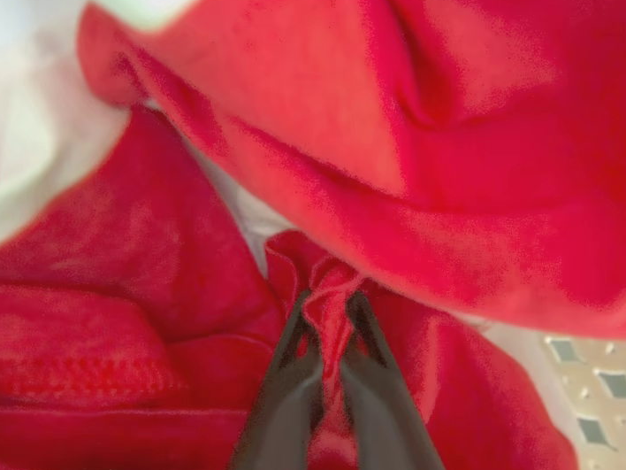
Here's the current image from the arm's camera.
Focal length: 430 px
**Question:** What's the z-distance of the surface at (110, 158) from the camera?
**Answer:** Approx. 0.092m

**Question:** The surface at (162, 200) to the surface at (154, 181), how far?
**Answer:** Approx. 0.004m

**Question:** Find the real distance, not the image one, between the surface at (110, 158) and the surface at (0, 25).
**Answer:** Approx. 0.044m

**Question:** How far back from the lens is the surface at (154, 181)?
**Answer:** Approx. 0.098m

